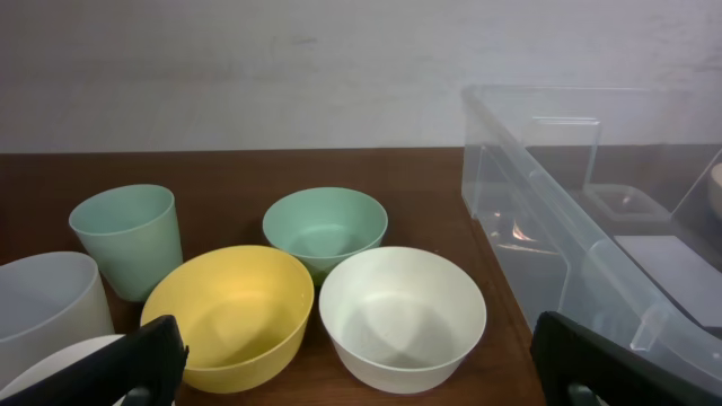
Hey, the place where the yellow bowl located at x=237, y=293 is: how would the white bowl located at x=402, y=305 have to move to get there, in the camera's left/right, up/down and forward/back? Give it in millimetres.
145 mm to the left, then 9 mm up, then 3 mm forward
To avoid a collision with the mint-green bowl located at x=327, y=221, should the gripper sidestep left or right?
right
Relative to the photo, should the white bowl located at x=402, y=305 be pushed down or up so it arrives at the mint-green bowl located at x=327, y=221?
up
